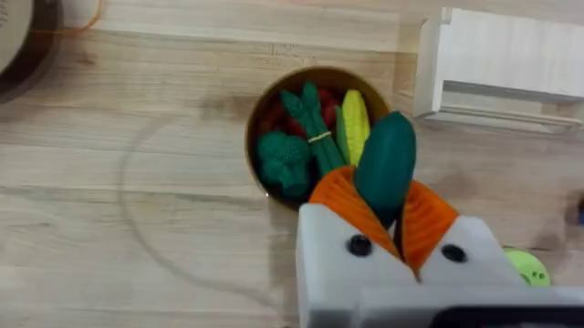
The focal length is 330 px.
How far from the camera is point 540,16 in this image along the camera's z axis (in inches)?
16.25

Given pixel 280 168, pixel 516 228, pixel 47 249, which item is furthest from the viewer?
pixel 516 228

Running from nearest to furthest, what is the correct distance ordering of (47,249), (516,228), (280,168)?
(280,168), (47,249), (516,228)

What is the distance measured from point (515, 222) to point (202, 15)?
45.5 cm

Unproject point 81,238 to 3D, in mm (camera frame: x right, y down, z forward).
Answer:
(-237, 81, 379)

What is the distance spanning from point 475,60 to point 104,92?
1.350ft

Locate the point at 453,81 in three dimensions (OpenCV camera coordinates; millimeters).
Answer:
(175, -92, 355)

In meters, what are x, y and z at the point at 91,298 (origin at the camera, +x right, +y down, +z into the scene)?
(-0.226, 0.150, 0.379)

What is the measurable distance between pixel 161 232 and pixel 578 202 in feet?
1.681

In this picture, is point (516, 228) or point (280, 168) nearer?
point (280, 168)

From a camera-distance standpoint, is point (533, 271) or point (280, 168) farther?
point (533, 271)

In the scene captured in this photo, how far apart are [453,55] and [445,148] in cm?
11.1

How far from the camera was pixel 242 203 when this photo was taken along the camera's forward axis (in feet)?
1.280

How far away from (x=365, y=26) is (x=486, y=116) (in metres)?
0.181

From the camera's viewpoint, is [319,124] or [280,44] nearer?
[319,124]

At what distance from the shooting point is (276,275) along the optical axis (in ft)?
1.290

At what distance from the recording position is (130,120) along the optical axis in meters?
0.382

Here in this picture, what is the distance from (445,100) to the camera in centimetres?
39.5

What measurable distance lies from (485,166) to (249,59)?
31.5cm

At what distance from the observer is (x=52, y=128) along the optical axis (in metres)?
0.376

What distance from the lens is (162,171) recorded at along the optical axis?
38.4 cm

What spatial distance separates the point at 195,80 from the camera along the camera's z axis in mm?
387

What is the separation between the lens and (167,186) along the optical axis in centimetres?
38.5
